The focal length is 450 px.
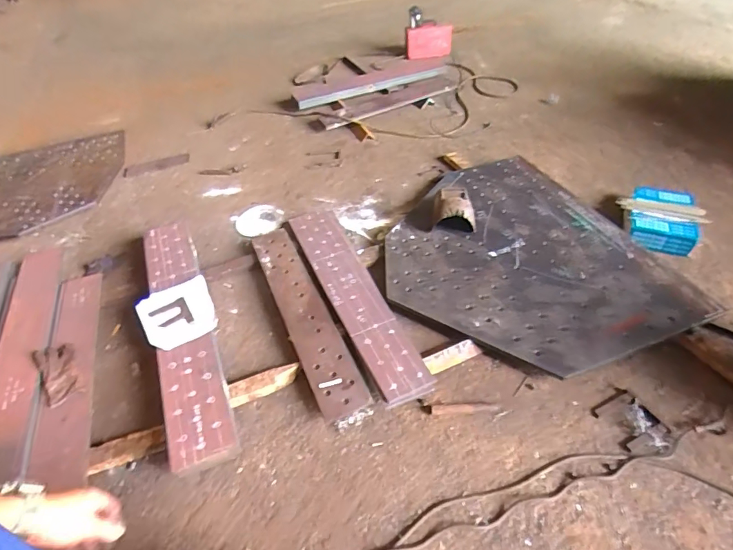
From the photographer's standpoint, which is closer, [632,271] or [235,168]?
[632,271]

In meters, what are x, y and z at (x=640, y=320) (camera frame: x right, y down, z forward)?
(0.962, 0.159, 1.569)

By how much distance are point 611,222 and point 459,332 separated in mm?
919

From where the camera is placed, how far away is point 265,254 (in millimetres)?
2020

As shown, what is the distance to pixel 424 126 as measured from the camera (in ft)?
8.963

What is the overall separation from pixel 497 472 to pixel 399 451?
0.999 feet

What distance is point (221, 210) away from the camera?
2.343 meters

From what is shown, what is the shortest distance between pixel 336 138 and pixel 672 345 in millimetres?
1992

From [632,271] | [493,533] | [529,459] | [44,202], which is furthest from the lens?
[44,202]

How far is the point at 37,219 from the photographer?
7.554 feet

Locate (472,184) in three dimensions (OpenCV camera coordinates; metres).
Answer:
(0.523, -0.448, 2.204)

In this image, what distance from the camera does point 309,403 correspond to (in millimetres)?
1561

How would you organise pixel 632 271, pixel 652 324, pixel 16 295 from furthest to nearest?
pixel 16 295, pixel 632 271, pixel 652 324

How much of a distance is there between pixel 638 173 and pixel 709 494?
59.33 inches

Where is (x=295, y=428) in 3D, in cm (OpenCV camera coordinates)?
(-23.9, 51.7, 151.0)

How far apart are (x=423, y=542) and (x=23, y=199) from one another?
252.4 centimetres

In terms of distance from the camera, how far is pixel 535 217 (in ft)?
6.603

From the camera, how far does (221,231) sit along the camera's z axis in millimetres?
2168

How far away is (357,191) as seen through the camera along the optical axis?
2.477 meters

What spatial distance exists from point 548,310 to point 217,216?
163.2 centimetres

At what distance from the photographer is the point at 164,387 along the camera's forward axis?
4.822 ft

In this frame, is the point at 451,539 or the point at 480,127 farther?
the point at 480,127

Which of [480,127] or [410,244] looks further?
[480,127]
